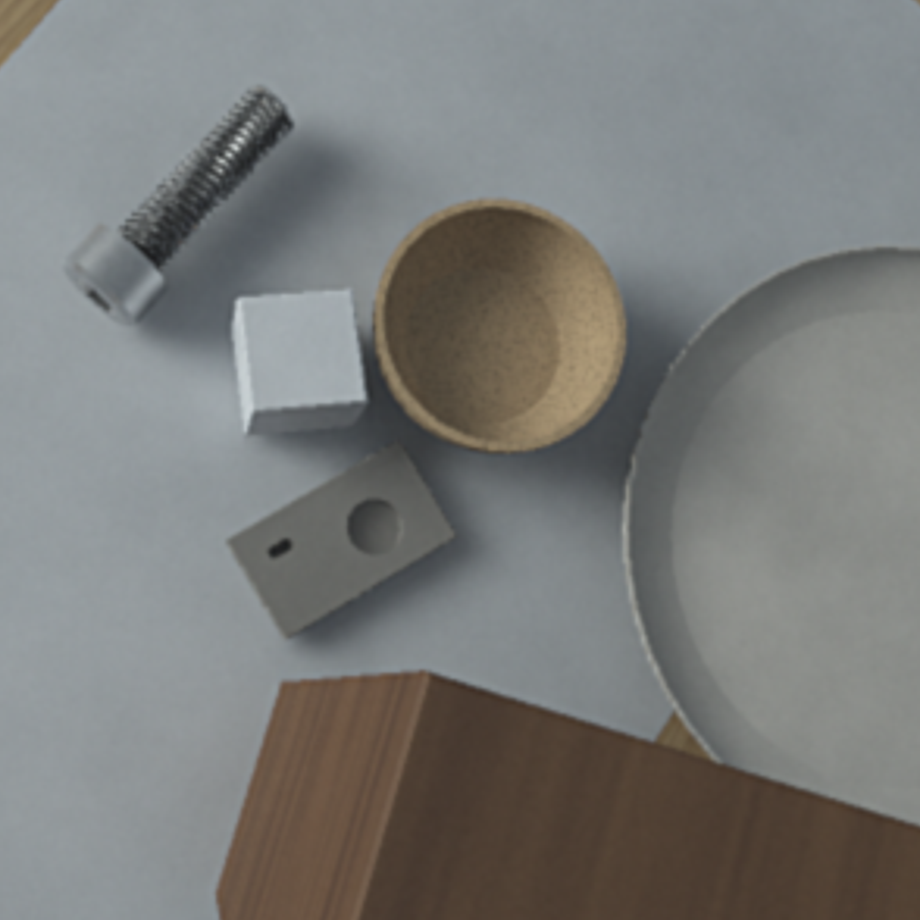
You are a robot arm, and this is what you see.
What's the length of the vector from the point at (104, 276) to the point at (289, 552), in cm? 11 centimetres
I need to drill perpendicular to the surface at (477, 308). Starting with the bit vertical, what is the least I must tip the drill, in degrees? 0°
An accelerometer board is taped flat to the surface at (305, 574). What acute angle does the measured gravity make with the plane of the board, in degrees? 90°
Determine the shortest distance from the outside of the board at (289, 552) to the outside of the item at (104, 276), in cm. 8 centimetres
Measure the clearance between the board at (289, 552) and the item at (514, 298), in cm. 1 centimetre
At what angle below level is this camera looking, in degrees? 73°
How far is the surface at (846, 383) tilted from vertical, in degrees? 90°
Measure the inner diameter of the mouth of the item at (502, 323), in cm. 8 centimetres
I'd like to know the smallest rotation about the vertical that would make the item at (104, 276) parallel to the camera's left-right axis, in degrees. 51°
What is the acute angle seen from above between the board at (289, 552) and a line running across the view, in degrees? 32°
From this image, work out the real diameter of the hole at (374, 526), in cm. 2 centimetres
